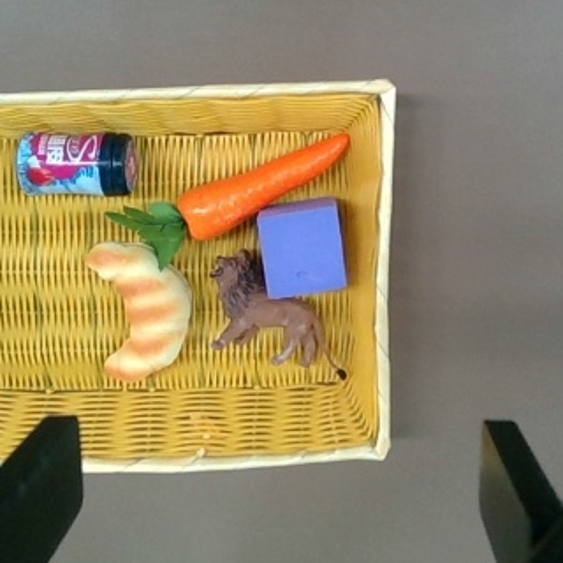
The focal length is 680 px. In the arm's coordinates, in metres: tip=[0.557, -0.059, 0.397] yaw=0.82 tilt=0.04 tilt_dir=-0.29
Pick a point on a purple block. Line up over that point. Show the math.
Purple block: pixel (299, 233)
Spot straight below the gripper: (306, 189)
Error right in the image ≈ -0.004 m
Error up in the image ≈ -0.025 m
Image right, in the arm's axes = (cos(yaw), sin(yaw)) = (cos(0.82), sin(0.82)) = (0.682, 0.731)
Image up, in the arm's axes = (-sin(yaw), cos(yaw)) = (-0.731, 0.682)
Move = error right × image right + error up × image up = -0.004 × (0.682, 0.731) + (-0.025) × (-0.731, 0.682) = (0.016, -0.020) m
New position = tip + move = (0.557, -0.059) + (0.016, -0.020) = (0.573, -0.079) m
Distance to move = √(0.016² + (-0.020)²) = 0.026 m
Lined up before moving (within 0.02 m)? 0.026 ≥ 0.02, so no
